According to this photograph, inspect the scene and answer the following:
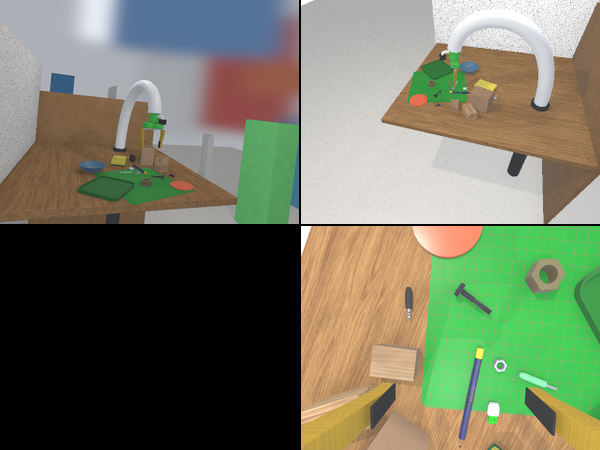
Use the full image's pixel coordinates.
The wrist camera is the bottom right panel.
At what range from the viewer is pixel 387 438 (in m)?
0.191

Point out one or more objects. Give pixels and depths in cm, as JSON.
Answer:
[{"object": "bolt", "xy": [471, 298], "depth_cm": 22.1}, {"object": "pencil", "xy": [470, 395], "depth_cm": 23.3}, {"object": "plug", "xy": [493, 412], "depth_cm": 23.5}, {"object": "nut", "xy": [502, 368], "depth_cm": 23.5}, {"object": "block", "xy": [394, 362], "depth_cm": 21.5}]

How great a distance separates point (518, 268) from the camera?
0.232m

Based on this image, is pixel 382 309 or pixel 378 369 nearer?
pixel 378 369

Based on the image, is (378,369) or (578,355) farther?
(578,355)

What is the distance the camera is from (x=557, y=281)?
21.3 cm

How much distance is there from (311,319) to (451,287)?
0.207 meters

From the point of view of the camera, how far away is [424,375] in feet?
0.790

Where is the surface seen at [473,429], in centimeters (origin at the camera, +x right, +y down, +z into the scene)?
(3.4, 13.7, 24.6)

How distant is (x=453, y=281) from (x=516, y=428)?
23.5cm

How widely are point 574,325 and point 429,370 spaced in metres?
0.219

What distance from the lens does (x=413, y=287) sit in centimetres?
23.5

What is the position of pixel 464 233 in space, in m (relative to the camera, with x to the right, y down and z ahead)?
(0.020, -0.143, 0.226)

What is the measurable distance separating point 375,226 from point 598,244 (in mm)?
312

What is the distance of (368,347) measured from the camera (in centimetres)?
24.0

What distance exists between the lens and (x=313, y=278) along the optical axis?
234mm

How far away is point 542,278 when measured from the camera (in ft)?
0.764
